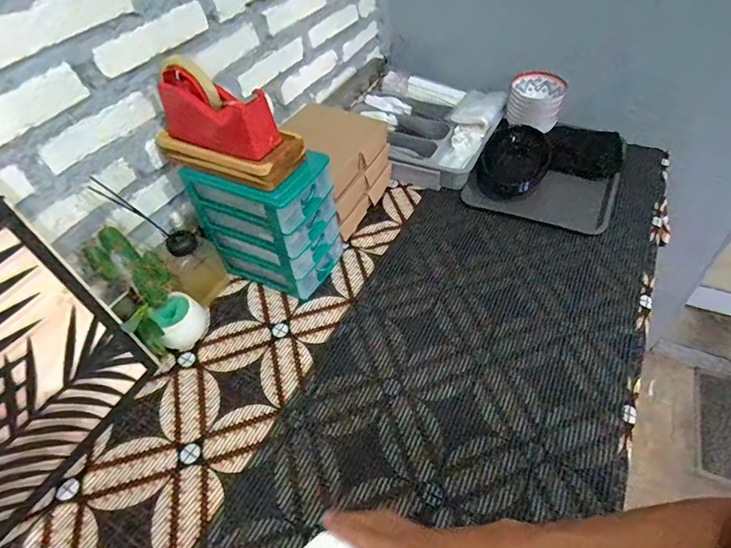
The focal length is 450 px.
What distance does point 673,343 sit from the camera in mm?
1458

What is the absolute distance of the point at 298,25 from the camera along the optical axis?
0.890 m

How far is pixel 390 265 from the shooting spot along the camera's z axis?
0.814 meters

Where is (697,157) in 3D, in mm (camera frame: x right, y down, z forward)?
(1011, -355, 1289)

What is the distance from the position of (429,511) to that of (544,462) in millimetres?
160

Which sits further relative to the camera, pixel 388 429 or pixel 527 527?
pixel 388 429

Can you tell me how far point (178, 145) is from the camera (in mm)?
673

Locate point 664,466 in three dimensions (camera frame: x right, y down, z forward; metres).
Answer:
(0.901, 0.581, 1.288)

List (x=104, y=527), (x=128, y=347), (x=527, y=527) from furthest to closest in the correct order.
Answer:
(x=128, y=347)
(x=104, y=527)
(x=527, y=527)

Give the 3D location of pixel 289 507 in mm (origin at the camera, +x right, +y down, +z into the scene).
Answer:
(-91, 286, 567)

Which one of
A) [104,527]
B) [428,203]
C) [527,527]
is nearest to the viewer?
[527,527]

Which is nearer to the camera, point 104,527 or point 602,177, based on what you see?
point 104,527

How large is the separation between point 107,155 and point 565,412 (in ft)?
2.349

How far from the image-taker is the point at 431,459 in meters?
0.584

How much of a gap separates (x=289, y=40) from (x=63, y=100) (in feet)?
1.448

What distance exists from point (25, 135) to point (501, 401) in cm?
67.2

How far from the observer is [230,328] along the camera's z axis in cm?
75.4

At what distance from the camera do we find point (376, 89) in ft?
3.618

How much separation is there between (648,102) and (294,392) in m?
1.243

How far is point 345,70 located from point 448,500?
3.033 feet

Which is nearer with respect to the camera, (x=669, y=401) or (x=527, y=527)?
(x=527, y=527)

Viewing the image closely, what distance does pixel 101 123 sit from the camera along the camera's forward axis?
2.054 feet

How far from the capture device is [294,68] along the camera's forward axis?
0.923 meters
